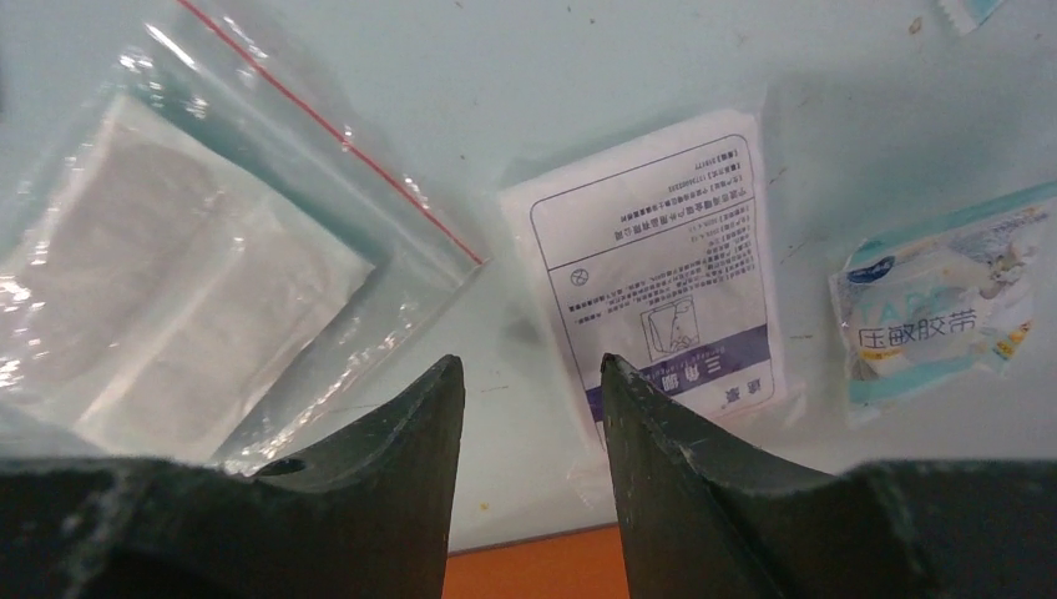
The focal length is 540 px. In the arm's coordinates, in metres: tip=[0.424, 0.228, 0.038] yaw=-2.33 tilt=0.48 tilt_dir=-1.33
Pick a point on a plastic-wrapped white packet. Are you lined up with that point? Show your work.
Plastic-wrapped white packet: at (930, 287)
Going straight down, the gripper lands at: (512, 325)
Gap right in the image ~ 0.150 m
Gap up in the image ~ 0.000 m
Image right, in the arm's axes = (cos(yaw), sin(yaw)) = (cos(-2.33), sin(-2.33)) = (-0.688, -0.725)
Image up, in the arm's axes = (-sin(yaw), cos(yaw)) = (0.725, -0.688)
Move = gap right * image right + gap up * image up = 0.150 * (-0.688, -0.725) + 0.000 * (0.725, -0.688) = (-0.103, -0.109) m
Goal = tip + move = (0.424, 0.228) + (-0.103, -0.109) = (0.321, 0.119) m
Distance to move = sqrt((-0.103)**2 + (-0.109)**2) = 0.150 m
Lined up (within 0.02 m)? 0.150 >= 0.02, so no
